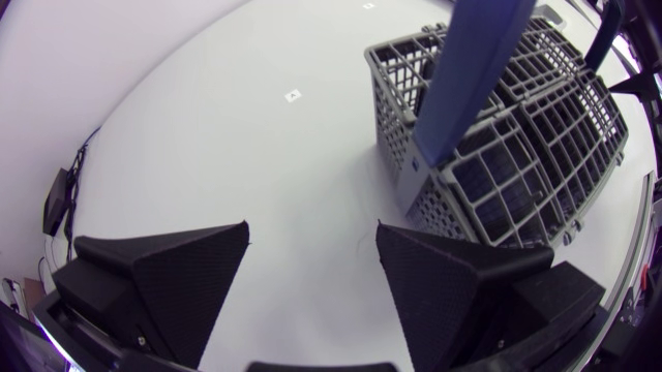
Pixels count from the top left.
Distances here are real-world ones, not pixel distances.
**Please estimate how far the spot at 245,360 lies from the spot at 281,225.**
~157 millimeters.

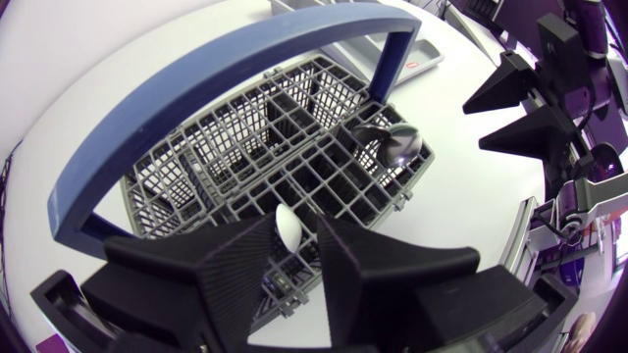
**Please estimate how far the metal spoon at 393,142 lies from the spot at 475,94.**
~113 millimeters.

